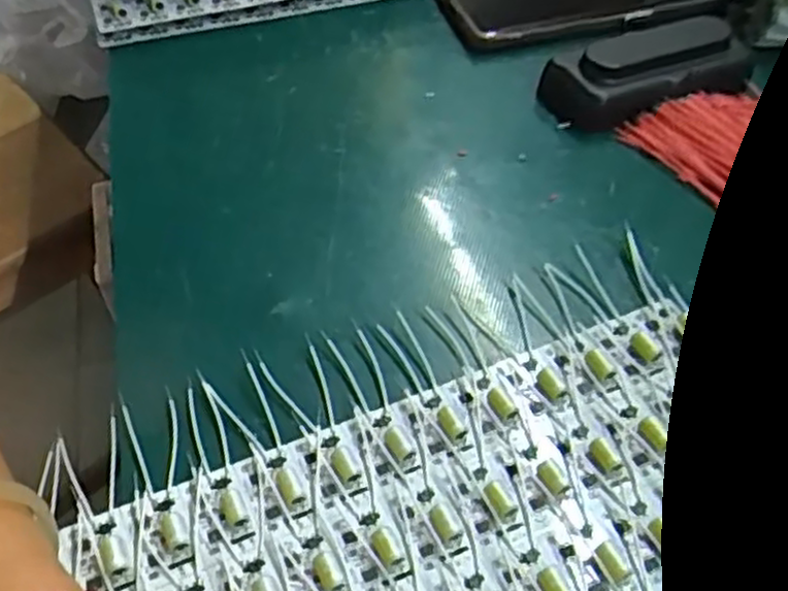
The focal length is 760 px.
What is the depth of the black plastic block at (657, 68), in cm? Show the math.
Edge pixels: (541, 105), (742, 43)
Physical size ≈ 11.2 cm
Size in pixels = sqrt((742 - 541)^2 + (105 - 43)^2) = 210 px
Depth = focal length * physical size / size in pixels = 760 * 11.2 / 210 = 40.5 cm
